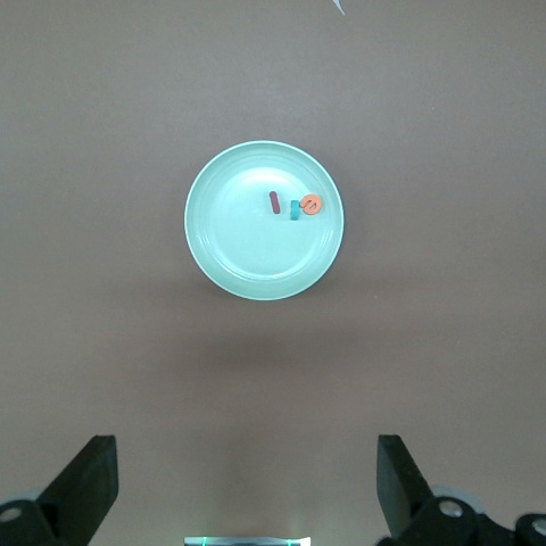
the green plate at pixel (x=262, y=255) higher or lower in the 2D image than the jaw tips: higher
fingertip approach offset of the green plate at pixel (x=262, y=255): 41 cm
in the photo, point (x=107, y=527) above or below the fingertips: below
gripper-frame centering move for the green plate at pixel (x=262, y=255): 1 cm left, 6 cm up
